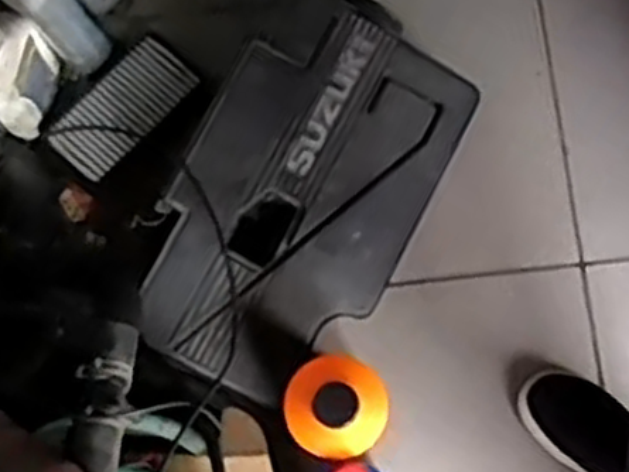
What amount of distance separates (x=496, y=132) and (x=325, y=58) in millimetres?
271

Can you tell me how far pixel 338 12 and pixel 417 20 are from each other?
0.660 ft

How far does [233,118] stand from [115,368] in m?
0.334

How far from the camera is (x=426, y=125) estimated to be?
1.291 m

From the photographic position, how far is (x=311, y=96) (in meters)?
1.235

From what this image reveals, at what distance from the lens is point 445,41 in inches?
54.26

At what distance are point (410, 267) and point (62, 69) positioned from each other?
1.678 ft

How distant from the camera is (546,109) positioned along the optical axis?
4.510ft

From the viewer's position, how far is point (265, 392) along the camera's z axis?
3.976 ft

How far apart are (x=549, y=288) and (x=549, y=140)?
7.81 inches

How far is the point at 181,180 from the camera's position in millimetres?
1196

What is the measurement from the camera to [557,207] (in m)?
1.348

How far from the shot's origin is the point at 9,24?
46.57 inches

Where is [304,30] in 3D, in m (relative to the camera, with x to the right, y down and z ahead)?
(-0.012, -0.244, 1.218)

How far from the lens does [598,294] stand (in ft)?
4.398

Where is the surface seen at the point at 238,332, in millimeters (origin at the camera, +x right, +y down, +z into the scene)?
(-88, 111, 1174)

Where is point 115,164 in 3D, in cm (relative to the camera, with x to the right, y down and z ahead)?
(-24.5, -8.8, 126.0)

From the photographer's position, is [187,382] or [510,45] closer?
[187,382]

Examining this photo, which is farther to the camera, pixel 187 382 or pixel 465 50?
pixel 465 50

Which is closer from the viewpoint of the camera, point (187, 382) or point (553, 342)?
point (187, 382)

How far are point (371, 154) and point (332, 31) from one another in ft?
0.522
